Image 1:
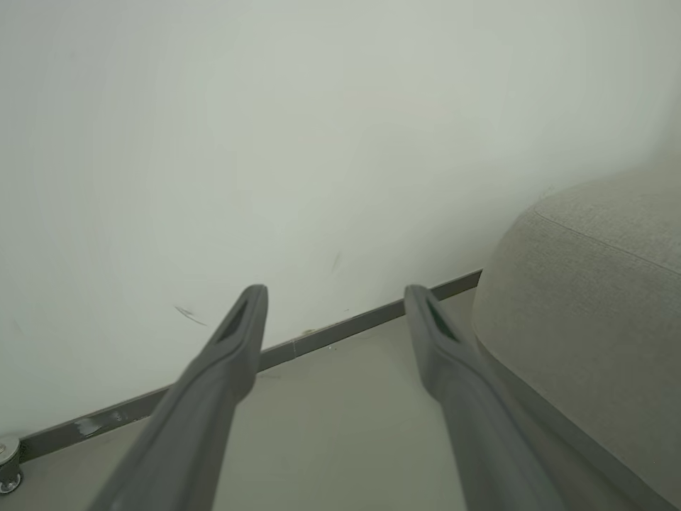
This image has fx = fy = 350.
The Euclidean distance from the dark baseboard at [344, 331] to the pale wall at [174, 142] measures 48.1 cm.
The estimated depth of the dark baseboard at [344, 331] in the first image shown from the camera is 74.5 cm.
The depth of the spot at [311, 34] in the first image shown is 47.8 cm.
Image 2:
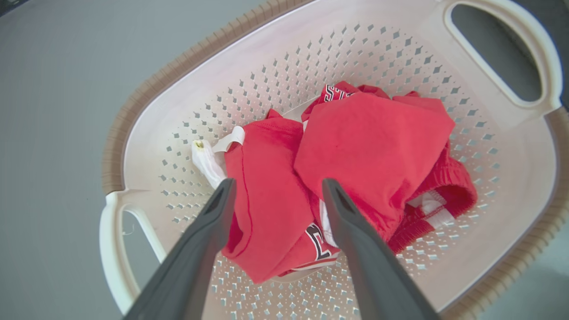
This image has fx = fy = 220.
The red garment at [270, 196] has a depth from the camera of 18.7 cm.
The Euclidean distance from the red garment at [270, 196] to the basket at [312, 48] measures 16.6 cm.
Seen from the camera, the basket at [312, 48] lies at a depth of 23.3 cm.
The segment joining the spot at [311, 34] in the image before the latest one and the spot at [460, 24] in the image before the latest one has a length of 25.9 cm.
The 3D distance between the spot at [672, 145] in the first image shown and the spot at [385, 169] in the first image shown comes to 106.2 cm.
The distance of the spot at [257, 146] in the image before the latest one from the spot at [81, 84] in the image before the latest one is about 21.5 cm.
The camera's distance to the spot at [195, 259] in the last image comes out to 6.6 cm.
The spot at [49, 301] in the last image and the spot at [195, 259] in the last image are 42.3 cm apart.
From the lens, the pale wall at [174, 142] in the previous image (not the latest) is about 46.1 cm away.
